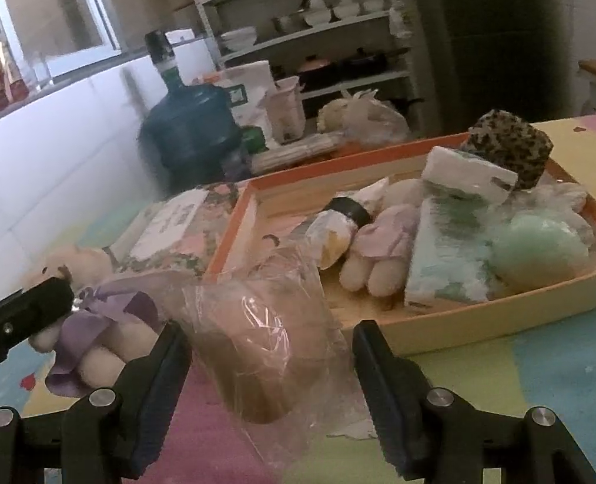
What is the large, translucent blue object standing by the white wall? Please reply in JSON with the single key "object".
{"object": "water jug"}
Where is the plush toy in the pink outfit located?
In the shallow tray.
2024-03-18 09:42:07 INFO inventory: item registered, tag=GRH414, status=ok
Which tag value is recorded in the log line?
The recorded tag value is GRH414.
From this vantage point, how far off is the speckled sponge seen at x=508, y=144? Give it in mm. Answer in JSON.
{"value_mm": 227}
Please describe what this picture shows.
A gripper's dark jaws are positioned around a clear plastic bag holding a brownish item, above a colourful table with a tray of assorted objects, a plush toy and a large blue water jug.
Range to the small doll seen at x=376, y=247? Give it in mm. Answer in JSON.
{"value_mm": 233}
